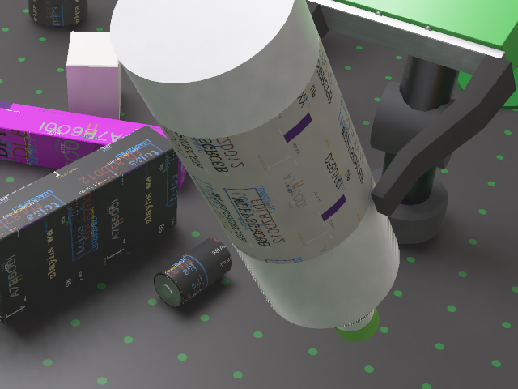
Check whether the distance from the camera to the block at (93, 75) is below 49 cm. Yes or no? No
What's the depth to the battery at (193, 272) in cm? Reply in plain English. Relative to the camera, the battery at (193, 272) sits at a depth of 88.6 cm.
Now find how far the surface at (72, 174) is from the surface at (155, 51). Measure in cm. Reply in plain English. The 3D distance between the surface at (155, 51) and the surface at (72, 174) comes to 41.9 cm.
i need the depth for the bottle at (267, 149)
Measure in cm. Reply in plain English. Along the camera's viewing axis, the bottle at (267, 149) is 50.4 cm out.
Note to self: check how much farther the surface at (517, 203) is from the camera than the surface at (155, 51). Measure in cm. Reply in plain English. How much farther the surface at (517, 203) is than the surface at (155, 51) from the camera: 55.4 cm.
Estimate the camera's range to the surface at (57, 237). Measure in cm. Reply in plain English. The surface at (57, 237) lies at roughly 86.3 cm from the camera.
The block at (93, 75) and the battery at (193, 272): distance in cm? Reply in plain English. The real-world distance between the block at (93, 75) and the battery at (193, 272) is approximately 26.2 cm.
